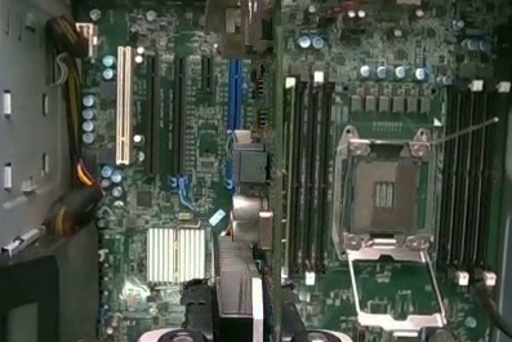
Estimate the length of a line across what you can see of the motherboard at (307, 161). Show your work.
Physical span ≈ 31.1 cm
Opposite edges: (87, 158), (501, 164)
Span in pixels = √((501 − 87)² + (164 − 158)²) = 414 px
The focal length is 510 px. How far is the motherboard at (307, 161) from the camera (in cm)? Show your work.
Depth = focal length × physical span ÷ span in pixels = 510 × 31.1 ÷ 414 = 38.3 cm
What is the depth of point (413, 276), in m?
0.389
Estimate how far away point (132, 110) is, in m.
0.372
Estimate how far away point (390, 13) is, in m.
0.374
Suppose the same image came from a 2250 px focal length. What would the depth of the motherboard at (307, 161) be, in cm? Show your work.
Depth = focal length × physical span ÷ span in pixels = 2250 × 31.1 ÷ 414 = 169.0 cm
